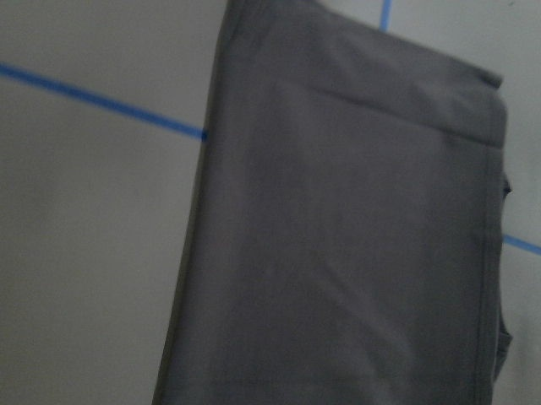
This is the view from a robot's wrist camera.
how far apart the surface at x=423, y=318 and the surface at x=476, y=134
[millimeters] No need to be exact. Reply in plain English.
The surface at x=423, y=318 and the surface at x=476, y=134 are 231 millimetres apart.
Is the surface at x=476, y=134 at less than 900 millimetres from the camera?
yes
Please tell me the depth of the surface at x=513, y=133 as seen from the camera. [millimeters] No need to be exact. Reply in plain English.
The surface at x=513, y=133 has a depth from the camera of 500 millimetres.
